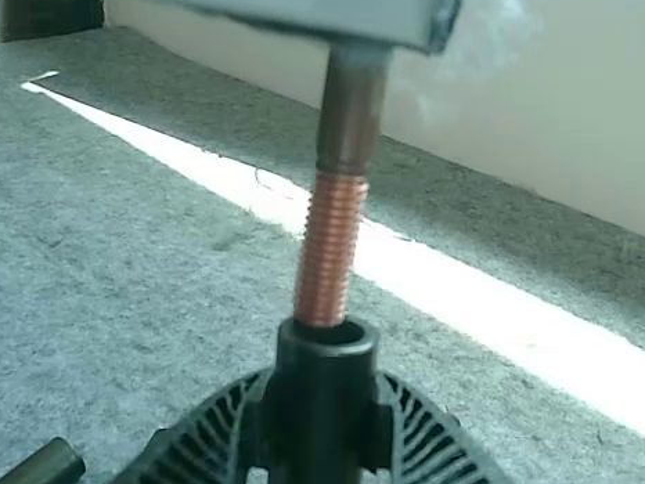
Q: please estimate depth for the black sleeve at <320, 412>
A) 5.2 centimetres B) 11.5 centimetres
A: B
Q: Is the gap between the camera and the spot at pixel <554, 126> smaller than 20 centimetres?
A) Yes B) No
A: B
Q: What's the distance from my viewpoint to the spot at pixel <179, 477>?
A) 3.1 centimetres B) 9.1 centimetres C) 5.3 centimetres
A: B
